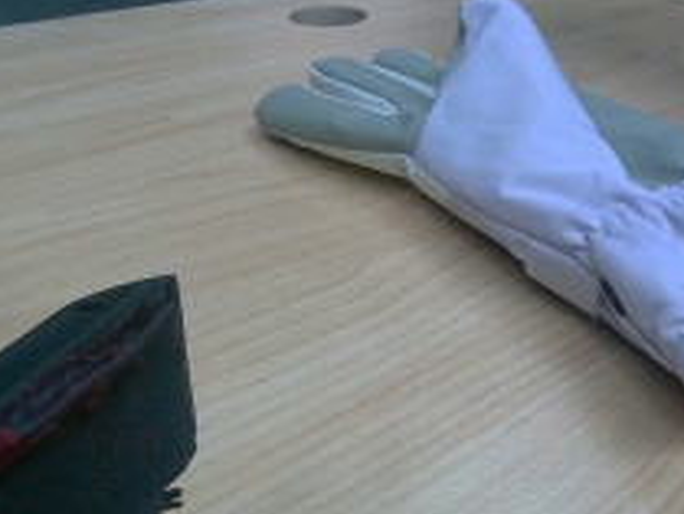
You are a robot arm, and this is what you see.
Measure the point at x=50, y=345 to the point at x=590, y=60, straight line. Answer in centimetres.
38 cm
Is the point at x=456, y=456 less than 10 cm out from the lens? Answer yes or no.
no
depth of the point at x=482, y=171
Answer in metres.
0.22 m
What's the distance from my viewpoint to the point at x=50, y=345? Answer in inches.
3 in
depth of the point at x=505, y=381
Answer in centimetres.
18 cm
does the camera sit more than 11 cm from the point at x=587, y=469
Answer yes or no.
yes
